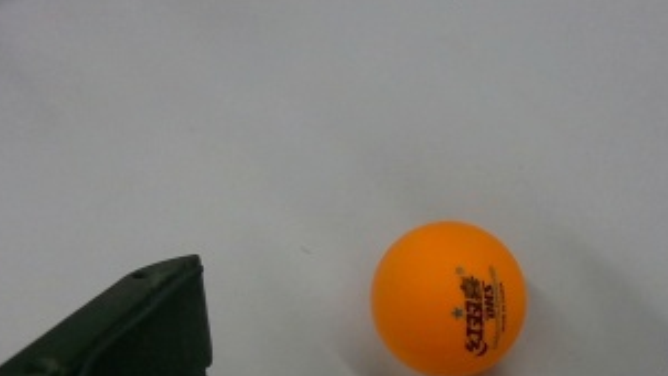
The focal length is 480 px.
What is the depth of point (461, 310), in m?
0.106
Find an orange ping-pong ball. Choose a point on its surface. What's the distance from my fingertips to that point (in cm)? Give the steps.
Where the fingertips would meet: pixel (437, 270), depth ≈ 11.2 cm
Orange ping-pong ball: pixel (447, 299), depth ≈ 10.7 cm
Forward = object depth - fingertip depth = 10.7 - 11.2 = -0.5 cm
Right of the fingertips ≈ 0.2 cm
Down from the fingertips ≈ 0.6 cm
Straight-line distance = √(forward² + right² + down²) = √((-0.5)² + 0.2² + 0.6²) = 0.8 cm
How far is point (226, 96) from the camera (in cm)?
18.2
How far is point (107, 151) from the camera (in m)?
0.169
